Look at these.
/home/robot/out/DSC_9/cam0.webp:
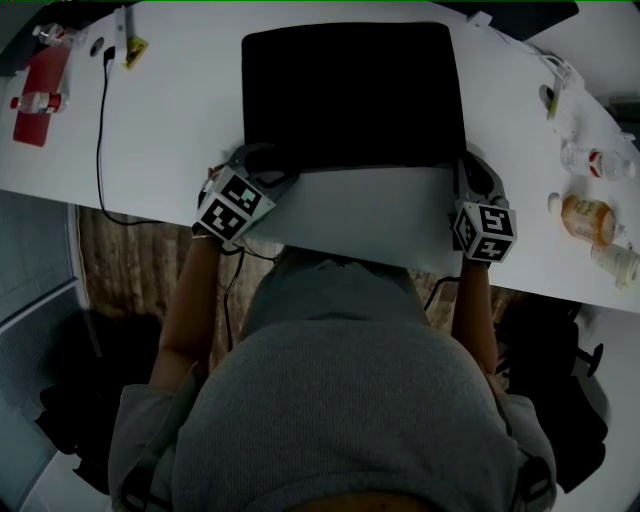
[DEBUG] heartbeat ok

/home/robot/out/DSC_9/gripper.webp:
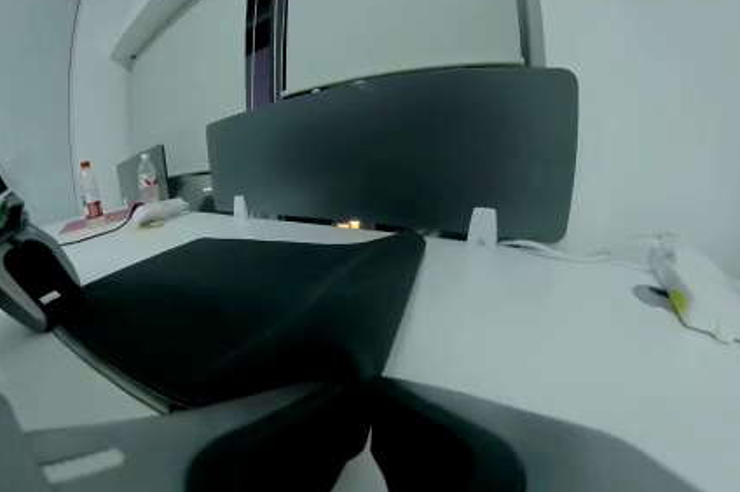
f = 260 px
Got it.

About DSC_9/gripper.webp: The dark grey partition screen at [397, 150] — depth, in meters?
0.379
